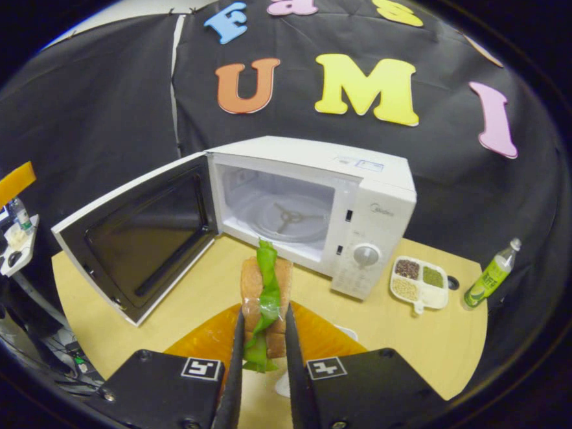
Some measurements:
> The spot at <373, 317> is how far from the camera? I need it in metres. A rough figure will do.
Looks like 0.34 metres.
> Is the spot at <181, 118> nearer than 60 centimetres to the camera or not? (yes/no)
No
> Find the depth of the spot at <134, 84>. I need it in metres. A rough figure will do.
Its depth is about 0.67 metres.
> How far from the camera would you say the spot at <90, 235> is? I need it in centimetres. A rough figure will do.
Approximately 19 centimetres.
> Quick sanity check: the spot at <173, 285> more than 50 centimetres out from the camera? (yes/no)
No
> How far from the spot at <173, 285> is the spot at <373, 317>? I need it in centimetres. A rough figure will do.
About 43 centimetres apart.
